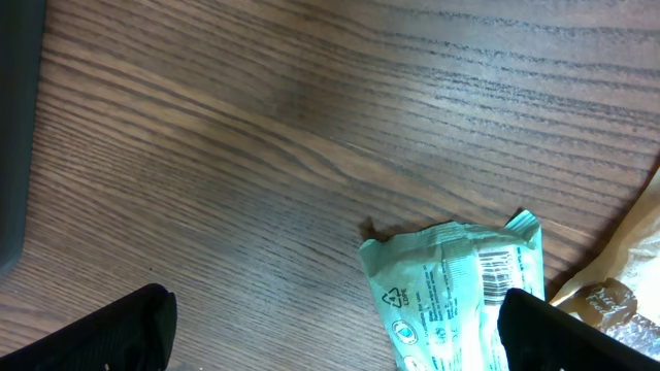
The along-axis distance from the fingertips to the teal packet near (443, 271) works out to 4.4 centimeters.
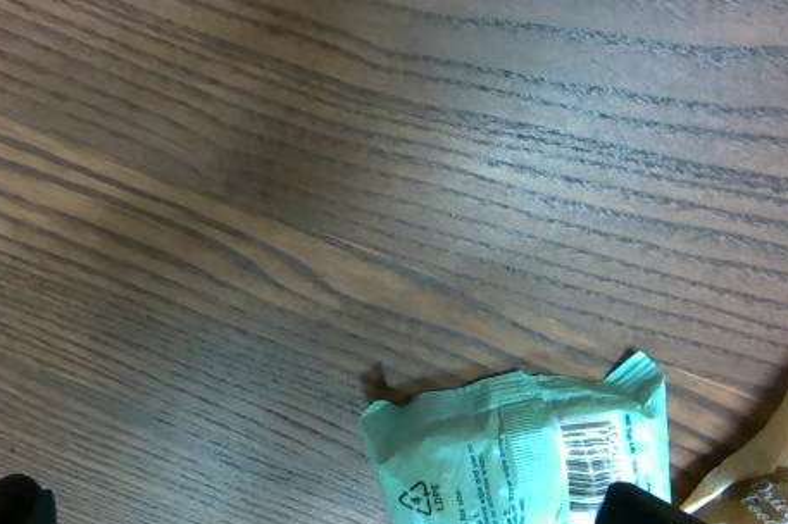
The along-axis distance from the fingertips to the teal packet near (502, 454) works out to 4.4 centimeters.
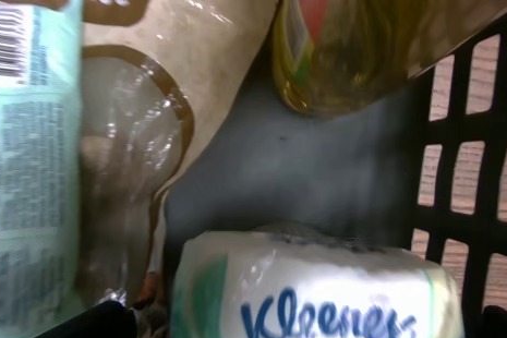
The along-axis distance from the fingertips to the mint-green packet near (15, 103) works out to 4.8 centimeters.
